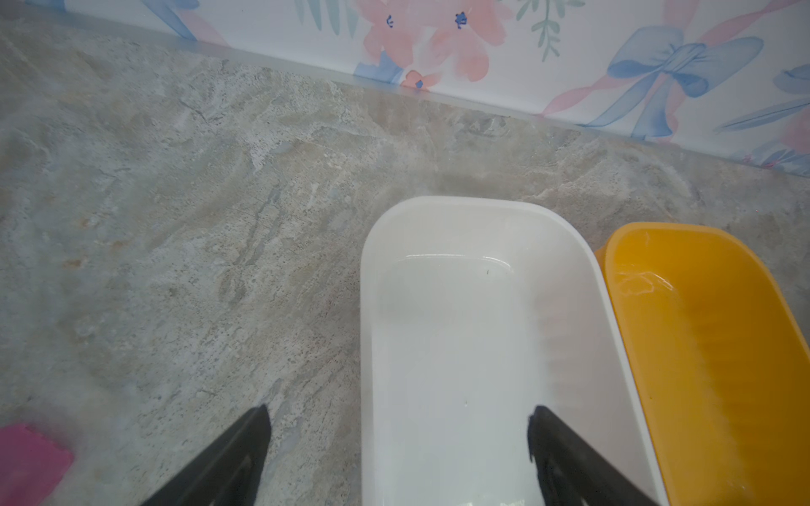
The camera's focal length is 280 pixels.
The yellow tub seen at column 718, row 353 sits 23.8 centimeters from the camera.
In this image, the white tub seen at column 490, row 336 sits on the gripper's right.
Measured along the approach axis, the fingertips are short of the white tub seen at column 490, row 336 by 11.5 centimeters.
